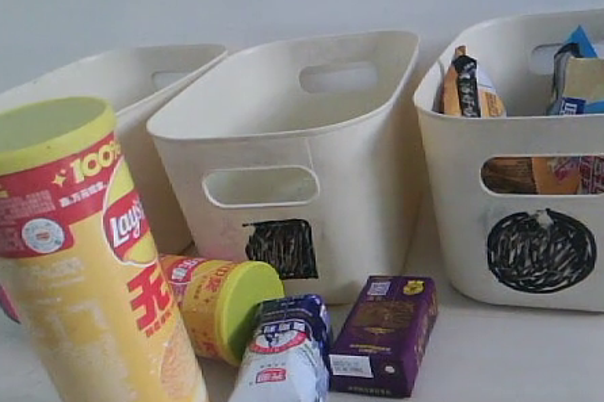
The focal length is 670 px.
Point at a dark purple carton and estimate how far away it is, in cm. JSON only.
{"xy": [378, 349], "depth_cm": 40.0}
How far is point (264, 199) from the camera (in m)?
0.471
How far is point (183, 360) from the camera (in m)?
0.335
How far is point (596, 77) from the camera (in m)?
0.468
